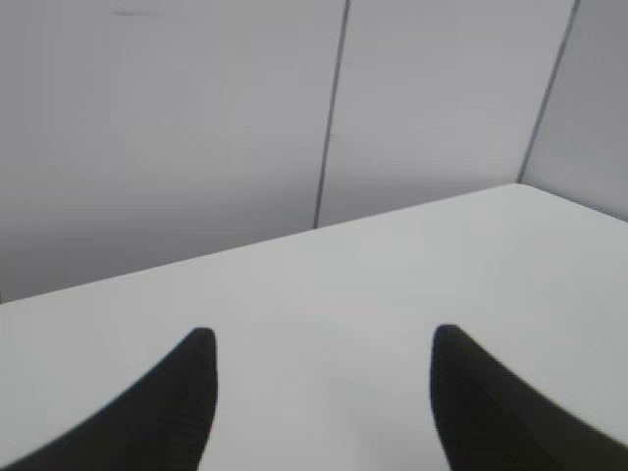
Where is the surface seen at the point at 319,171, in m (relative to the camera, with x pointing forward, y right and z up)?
(0.613, 0.007, 0.061)

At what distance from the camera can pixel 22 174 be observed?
1.434 ft

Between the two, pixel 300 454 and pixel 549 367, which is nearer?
pixel 300 454

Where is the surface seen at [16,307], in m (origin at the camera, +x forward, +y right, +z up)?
(0.359, -0.219, -0.065)

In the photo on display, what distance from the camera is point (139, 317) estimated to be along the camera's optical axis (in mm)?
364

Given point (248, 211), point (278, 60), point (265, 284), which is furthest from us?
point (248, 211)

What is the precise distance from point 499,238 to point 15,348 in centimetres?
48.9

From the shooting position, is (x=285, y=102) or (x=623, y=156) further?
(x=623, y=156)

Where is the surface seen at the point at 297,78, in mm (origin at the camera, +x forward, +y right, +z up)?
(537, -18, 157)

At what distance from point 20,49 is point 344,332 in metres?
0.349

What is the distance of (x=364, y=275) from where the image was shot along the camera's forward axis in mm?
456

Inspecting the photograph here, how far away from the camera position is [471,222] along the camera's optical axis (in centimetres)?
60.5

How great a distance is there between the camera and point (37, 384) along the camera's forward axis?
29.7 centimetres

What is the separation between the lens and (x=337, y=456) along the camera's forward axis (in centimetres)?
27.3

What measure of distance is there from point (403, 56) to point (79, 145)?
14.87 inches

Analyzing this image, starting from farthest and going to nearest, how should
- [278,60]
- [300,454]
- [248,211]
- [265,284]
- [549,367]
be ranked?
1. [248,211]
2. [278,60]
3. [265,284]
4. [549,367]
5. [300,454]

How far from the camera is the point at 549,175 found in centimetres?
73.4

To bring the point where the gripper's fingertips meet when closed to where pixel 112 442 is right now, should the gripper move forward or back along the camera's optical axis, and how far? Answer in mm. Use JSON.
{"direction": "back", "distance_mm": 47}

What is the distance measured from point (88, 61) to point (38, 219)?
0.511 feet

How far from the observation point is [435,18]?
586mm

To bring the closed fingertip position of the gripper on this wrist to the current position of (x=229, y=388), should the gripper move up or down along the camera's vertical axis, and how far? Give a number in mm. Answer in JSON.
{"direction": "down", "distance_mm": 73}

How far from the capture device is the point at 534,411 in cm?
8.0

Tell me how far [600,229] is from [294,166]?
0.403 m

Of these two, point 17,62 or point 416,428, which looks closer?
point 416,428

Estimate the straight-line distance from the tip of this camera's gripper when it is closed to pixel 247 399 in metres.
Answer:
0.204

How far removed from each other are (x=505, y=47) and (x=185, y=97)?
0.433m

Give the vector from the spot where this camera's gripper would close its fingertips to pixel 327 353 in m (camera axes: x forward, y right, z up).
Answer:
(0.230, 0.007, -0.062)
